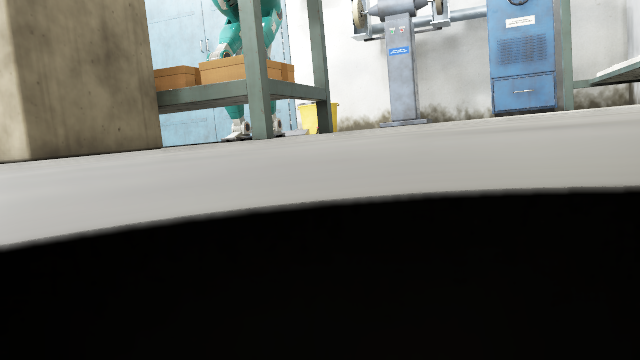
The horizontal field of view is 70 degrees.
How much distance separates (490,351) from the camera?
105 mm

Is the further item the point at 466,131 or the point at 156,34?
the point at 156,34

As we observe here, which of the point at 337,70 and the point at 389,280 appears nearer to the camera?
the point at 389,280

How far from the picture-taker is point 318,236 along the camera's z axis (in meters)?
0.238

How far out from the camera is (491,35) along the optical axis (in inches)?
139.94

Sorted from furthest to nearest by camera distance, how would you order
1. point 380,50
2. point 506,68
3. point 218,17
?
1. point 218,17
2. point 380,50
3. point 506,68

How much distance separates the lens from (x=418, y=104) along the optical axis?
3970 mm

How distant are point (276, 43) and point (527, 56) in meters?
2.398

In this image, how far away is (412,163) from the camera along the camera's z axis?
3.5 cm

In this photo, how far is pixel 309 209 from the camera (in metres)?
0.326

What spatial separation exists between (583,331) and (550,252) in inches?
2.73

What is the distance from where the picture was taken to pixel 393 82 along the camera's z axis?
3.874 metres

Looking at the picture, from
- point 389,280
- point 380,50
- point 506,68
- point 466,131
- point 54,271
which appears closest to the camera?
point 466,131

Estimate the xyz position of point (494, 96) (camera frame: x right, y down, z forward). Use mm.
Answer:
(1361, -651, 3589)

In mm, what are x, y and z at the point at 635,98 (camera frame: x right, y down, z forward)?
(2461, -636, 3589)

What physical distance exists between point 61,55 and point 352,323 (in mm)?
1055

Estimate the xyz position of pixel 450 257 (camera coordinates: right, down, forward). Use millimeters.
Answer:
(51, 30, 180)

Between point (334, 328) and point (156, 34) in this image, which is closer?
point (334, 328)

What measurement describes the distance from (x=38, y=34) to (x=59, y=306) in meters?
0.956

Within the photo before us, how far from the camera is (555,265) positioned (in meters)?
0.159

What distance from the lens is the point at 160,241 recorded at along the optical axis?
263mm

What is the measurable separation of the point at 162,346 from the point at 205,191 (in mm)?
111

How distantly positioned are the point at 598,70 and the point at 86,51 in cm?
400.7
